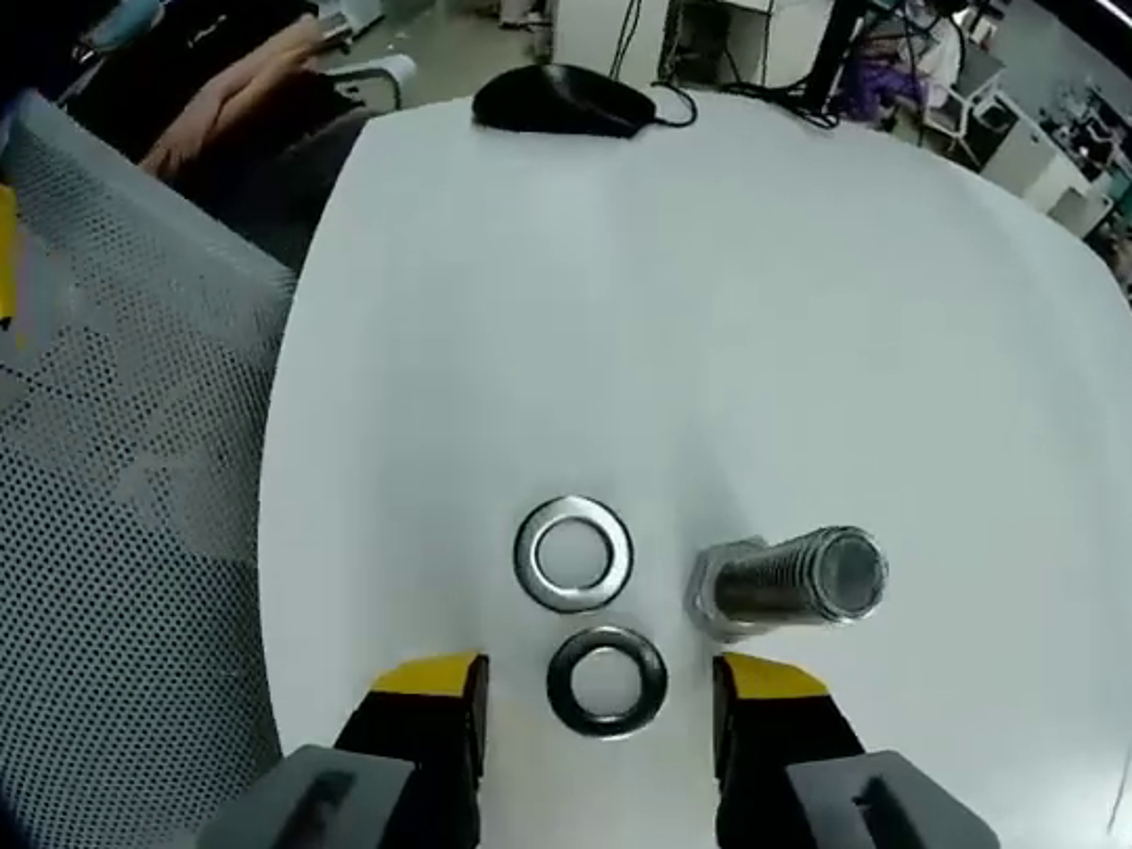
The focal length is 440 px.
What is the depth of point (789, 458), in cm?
14.6
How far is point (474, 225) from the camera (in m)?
0.181
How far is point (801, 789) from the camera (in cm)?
4.7
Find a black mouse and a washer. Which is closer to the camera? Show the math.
Black mouse: pixel (533, 99), depth ~ 19.4 cm
Washer: pixel (569, 508), depth ~ 13.9 cm
Comparison: 13.9 < 19.4
Closer: washer
